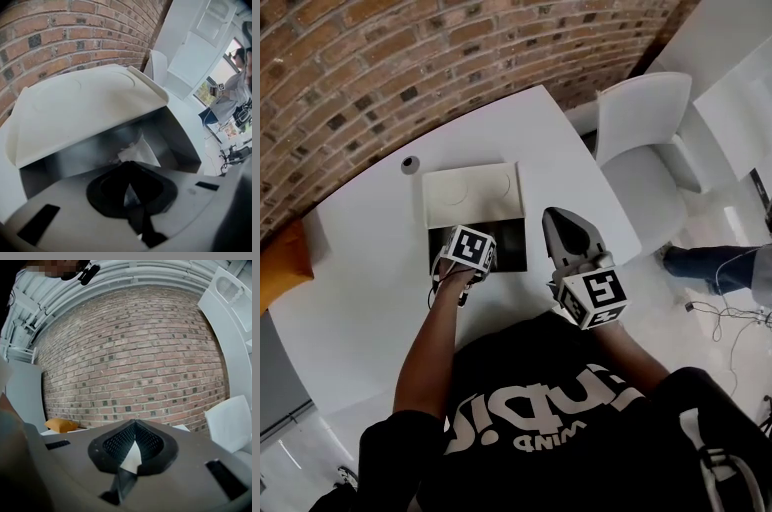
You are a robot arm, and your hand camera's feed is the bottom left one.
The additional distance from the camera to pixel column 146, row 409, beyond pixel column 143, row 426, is 0.43 metres.
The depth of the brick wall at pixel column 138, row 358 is 0.53 metres.
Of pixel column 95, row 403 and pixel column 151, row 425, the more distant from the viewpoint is pixel column 95, row 403.
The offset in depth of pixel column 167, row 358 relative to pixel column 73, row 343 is -0.19 metres.
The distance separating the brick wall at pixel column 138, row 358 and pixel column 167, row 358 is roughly 0.23 metres.
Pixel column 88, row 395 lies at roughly 0.61 metres from the camera.
